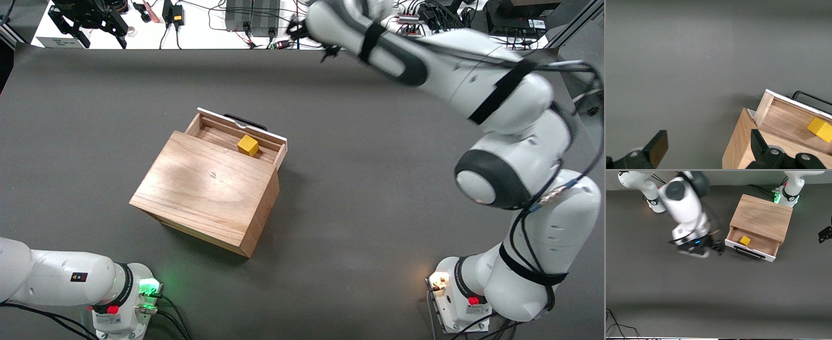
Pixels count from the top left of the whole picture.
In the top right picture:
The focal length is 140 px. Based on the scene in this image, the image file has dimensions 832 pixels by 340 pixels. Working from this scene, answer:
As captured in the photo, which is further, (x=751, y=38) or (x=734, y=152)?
(x=751, y=38)

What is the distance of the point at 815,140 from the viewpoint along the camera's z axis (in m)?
0.479

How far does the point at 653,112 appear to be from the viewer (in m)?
0.605

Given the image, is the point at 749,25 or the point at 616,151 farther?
the point at 616,151

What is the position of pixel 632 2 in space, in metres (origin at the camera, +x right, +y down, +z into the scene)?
(-0.329, -0.313, 0.540)

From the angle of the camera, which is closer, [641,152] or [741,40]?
[641,152]

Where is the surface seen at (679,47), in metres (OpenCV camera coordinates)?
(-0.155, -0.147, 0.561)

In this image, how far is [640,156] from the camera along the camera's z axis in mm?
101

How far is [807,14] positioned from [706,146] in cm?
66.7

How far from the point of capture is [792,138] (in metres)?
0.478

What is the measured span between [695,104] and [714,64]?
18.3 cm

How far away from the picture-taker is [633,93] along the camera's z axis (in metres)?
0.594

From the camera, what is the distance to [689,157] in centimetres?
63.4

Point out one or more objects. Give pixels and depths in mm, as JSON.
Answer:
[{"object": "drawer", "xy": [791, 118], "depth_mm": 468}, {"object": "block", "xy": [820, 129], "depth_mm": 430}]

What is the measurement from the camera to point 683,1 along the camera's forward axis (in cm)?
53.5

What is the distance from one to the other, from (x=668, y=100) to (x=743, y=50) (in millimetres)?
371

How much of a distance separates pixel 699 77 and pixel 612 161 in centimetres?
48.4

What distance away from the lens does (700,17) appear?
54.3 centimetres
